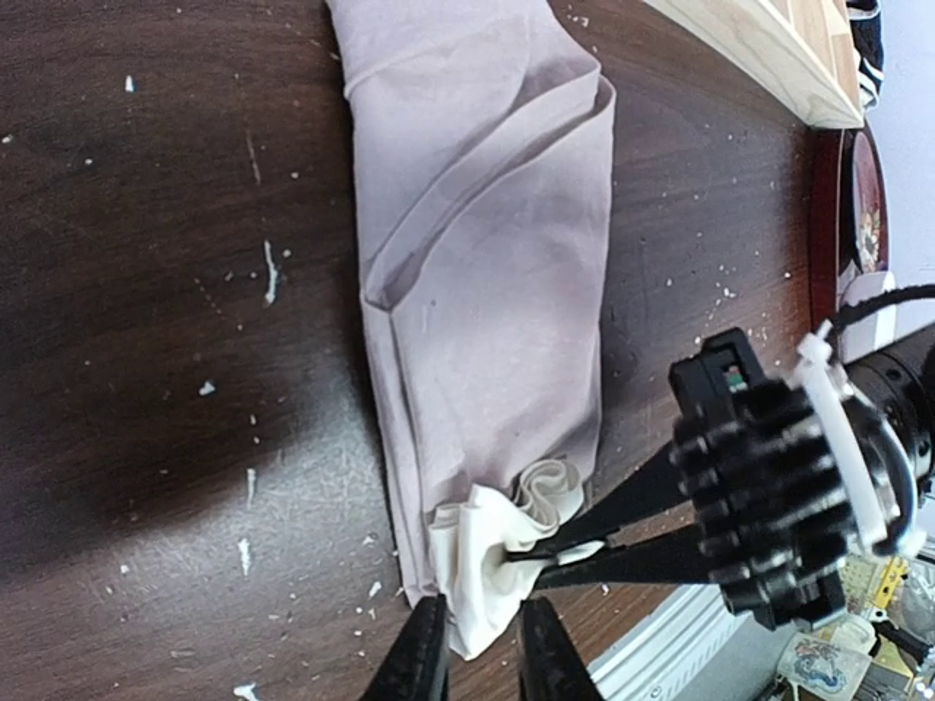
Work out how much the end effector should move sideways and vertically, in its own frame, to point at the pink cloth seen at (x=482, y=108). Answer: left 0.002 m, up 0.101 m
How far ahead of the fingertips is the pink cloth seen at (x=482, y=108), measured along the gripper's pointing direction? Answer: 0.097 m
